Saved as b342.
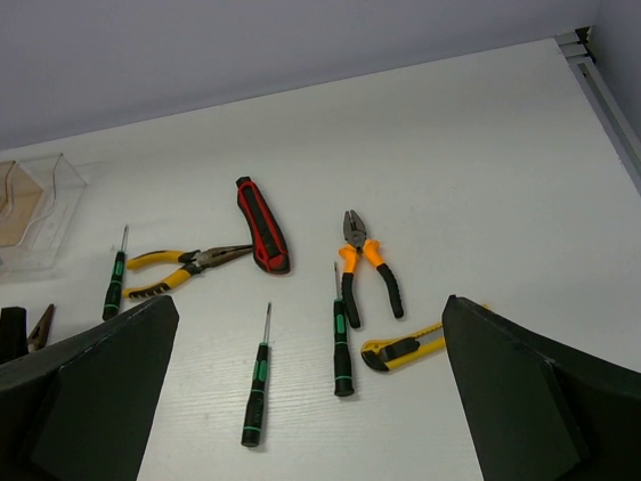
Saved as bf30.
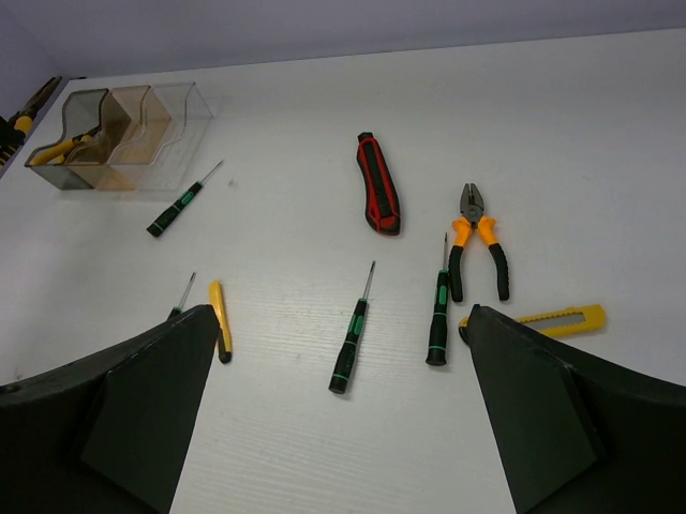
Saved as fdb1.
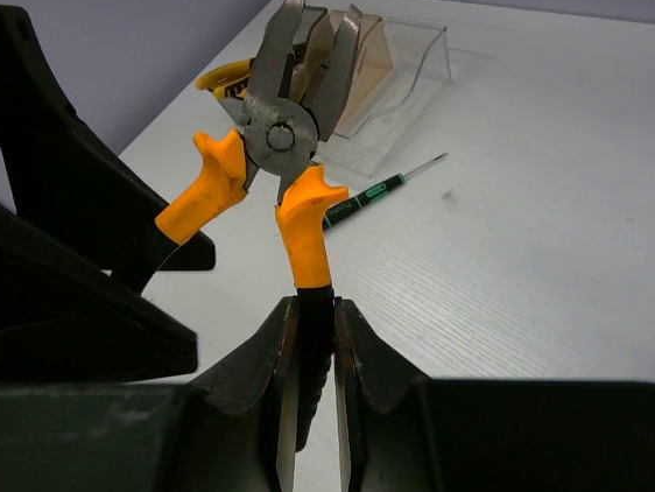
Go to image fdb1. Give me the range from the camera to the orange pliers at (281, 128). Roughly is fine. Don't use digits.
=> Thirteen centimetres
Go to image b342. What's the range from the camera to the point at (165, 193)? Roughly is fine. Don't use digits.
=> Sixty-two centimetres
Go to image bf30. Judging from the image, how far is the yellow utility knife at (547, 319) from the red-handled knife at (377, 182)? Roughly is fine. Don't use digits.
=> Twenty-three centimetres
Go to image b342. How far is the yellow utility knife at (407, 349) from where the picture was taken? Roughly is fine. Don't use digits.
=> Forty-one centimetres
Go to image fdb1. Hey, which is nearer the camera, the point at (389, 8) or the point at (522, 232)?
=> The point at (522, 232)
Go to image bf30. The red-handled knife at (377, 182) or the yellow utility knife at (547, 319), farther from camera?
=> The red-handled knife
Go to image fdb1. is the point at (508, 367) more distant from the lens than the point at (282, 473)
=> Yes
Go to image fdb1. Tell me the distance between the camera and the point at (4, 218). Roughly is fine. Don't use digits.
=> Eleven centimetres
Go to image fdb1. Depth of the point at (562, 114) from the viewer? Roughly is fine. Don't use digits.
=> Forty-two centimetres
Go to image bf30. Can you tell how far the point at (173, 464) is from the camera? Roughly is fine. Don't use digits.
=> Eleven centimetres
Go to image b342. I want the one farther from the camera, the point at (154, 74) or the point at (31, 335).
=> The point at (154, 74)
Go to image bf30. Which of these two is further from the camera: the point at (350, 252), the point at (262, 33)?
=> The point at (262, 33)
